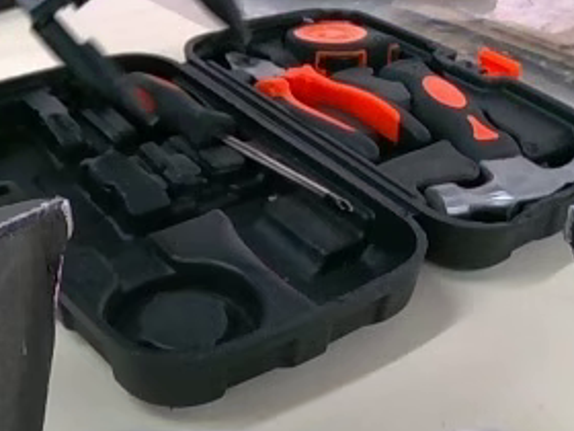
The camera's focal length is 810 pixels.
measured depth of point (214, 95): 429 mm
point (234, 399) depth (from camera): 288 mm
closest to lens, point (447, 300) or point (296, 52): Point (447, 300)
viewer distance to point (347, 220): 352 mm
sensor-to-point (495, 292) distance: 348 mm
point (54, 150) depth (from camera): 396 mm
